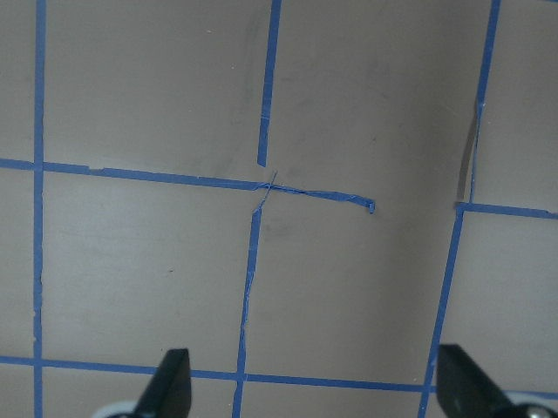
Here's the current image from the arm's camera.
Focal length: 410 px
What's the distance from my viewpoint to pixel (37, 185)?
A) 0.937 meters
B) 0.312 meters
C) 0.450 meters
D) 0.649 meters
C
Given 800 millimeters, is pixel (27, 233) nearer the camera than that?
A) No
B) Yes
B
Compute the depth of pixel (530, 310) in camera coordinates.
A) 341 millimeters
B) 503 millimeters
B
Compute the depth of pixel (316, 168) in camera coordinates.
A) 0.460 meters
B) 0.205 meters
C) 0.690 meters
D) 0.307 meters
A
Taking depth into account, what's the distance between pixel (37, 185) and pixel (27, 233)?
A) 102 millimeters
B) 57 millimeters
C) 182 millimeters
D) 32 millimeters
B
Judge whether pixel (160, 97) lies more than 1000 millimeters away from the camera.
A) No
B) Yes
A
